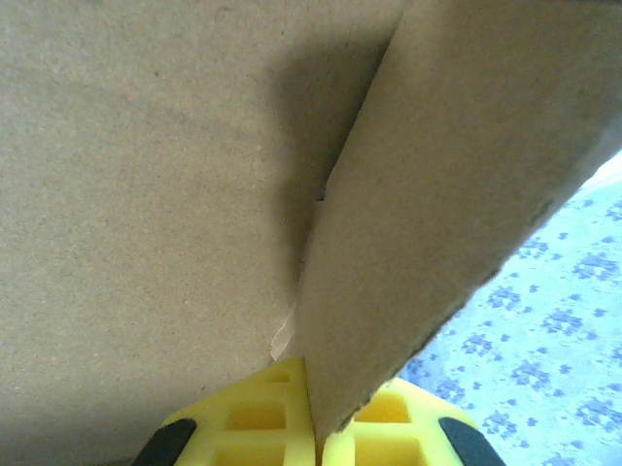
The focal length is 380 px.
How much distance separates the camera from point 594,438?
0.453m

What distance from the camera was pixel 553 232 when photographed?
557mm

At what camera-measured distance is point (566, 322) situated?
0.511 m

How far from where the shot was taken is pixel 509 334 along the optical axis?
56.6cm

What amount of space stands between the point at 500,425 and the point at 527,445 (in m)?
0.040

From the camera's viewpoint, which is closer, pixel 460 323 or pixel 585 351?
pixel 585 351

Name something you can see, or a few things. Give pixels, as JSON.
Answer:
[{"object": "big panel", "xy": [136, 193]}]

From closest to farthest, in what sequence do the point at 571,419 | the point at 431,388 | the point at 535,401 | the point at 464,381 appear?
the point at 571,419 → the point at 535,401 → the point at 464,381 → the point at 431,388

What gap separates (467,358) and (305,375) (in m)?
0.607

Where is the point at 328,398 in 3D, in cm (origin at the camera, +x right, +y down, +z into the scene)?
(0.3, 3.1, 7.2)

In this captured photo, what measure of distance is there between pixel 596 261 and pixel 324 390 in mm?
572

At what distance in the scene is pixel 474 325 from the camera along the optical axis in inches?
24.18

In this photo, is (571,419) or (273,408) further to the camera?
(571,419)

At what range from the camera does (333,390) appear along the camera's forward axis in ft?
0.234

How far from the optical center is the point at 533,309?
55.0cm

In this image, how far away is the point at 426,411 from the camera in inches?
2.57

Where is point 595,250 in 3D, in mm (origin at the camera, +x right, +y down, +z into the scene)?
(383, 24, 508)
